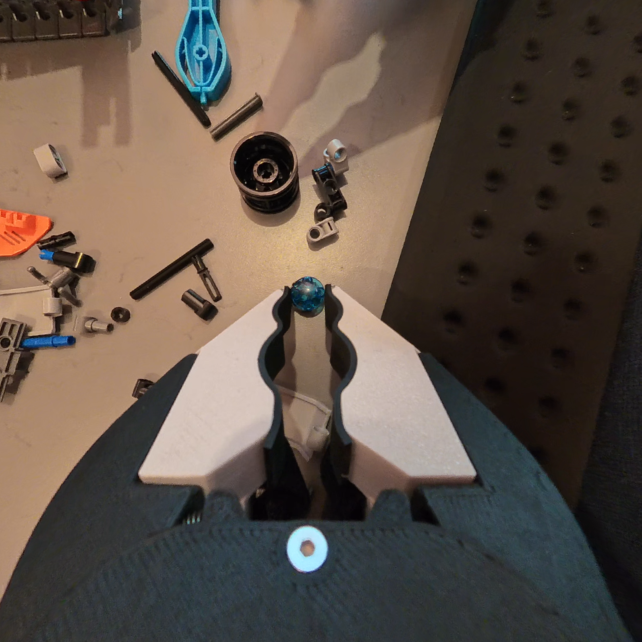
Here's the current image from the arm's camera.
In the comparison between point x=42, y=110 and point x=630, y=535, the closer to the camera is point x=630, y=535.
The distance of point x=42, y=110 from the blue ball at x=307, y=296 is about 17 centimeters.
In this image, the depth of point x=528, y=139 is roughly 15 centimeters.
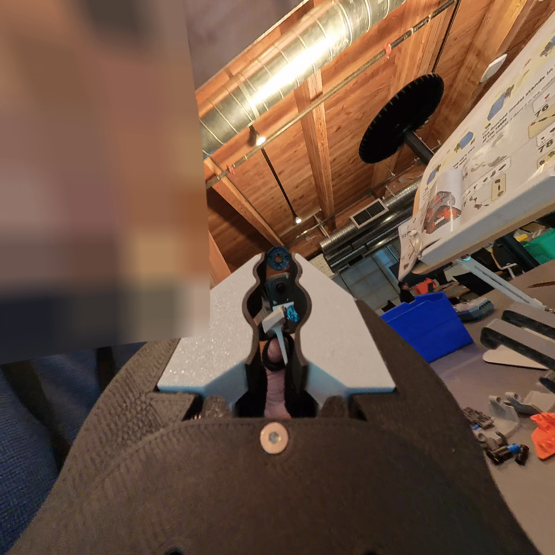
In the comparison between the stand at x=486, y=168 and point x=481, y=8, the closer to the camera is the stand at x=486, y=168.
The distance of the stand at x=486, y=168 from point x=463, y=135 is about 13 centimeters.
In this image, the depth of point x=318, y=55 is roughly 137 centimeters.
